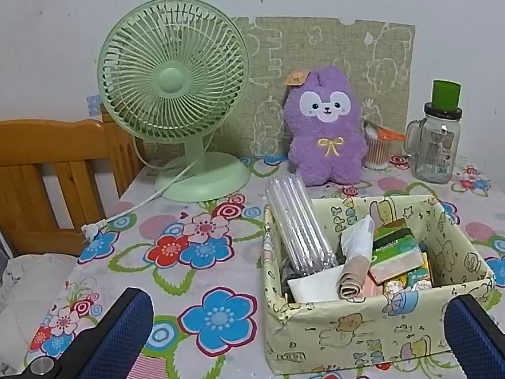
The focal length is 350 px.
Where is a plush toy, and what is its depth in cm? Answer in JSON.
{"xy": [328, 148], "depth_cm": 59.0}
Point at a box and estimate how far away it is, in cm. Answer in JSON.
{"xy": [360, 331], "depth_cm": 26.1}
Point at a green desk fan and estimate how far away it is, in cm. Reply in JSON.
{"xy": [173, 63], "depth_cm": 41.6}
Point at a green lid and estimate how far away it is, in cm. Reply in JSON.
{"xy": [446, 94], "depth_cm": 56.0}
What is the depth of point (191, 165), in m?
0.571
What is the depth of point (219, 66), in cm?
44.7
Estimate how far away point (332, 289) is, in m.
0.314
